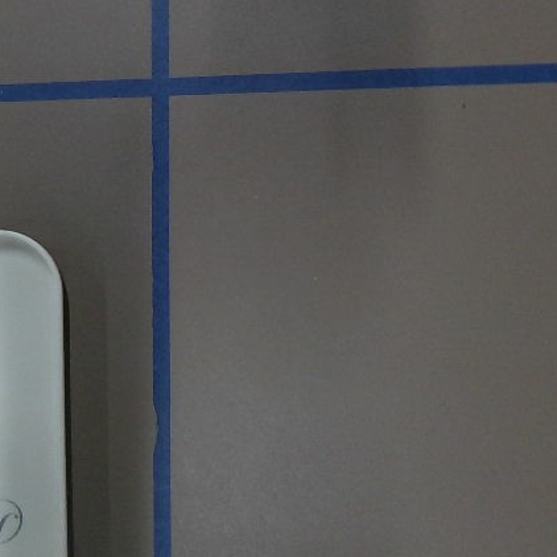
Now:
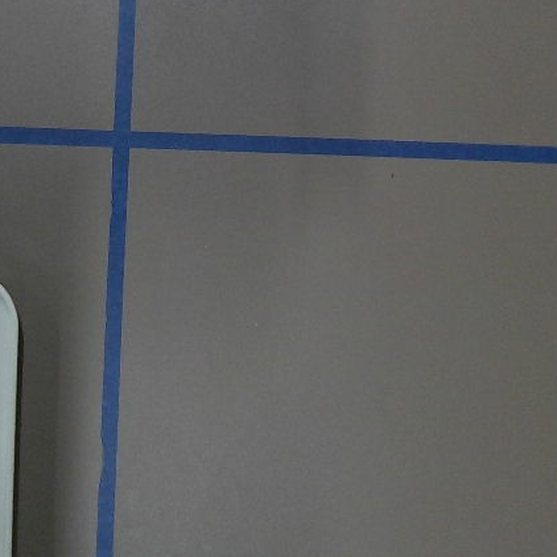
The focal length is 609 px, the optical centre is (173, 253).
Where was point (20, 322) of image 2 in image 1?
[64, 285]
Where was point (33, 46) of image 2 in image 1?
out of view
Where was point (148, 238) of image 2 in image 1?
[193, 191]
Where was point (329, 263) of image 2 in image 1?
[393, 208]
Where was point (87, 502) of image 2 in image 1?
[142, 470]
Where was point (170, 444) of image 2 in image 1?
[227, 409]
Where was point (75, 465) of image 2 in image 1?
[128, 432]
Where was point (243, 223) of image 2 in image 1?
[295, 169]
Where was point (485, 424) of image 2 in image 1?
out of view
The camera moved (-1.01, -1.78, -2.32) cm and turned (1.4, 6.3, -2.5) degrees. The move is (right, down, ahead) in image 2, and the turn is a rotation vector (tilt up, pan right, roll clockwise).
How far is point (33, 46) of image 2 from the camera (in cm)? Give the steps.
Same point in image 1: out of view, so can't triangulate
Estimated depth ≈ 37.0 cm
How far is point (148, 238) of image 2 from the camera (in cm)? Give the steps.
Same point in image 1: (193, 191)
Lens distortion: small
With the camera's turn undone = (193, 191) rotated by (-1.4, -6.3, 2.5) degrees = (128, 205)
Disparity in y = 205 - 238 = -33 px
Pixels from centre = 205 - 253 = -48 px
Depth = (focal length × move down - pixels from centre × move ahead) / disparity = (609 × (-1.78) - (-48) × (-2.32)) / (-33) = (-1084.02 - 111.36) / (-33) = -1195.38 / (-33) = 36.2 cm
